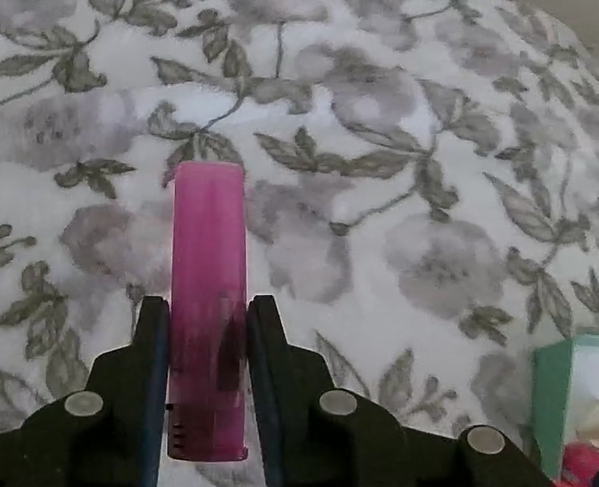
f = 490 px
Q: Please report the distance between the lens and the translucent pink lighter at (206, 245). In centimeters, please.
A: about 12.3 cm
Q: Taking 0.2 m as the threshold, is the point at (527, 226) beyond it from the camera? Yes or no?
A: yes
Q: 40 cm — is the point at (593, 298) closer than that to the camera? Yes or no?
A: yes
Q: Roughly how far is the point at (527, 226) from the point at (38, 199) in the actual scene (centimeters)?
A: about 27.4 cm
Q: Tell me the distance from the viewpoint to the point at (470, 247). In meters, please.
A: about 0.263 m
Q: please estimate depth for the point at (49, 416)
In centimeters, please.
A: about 6.7 cm
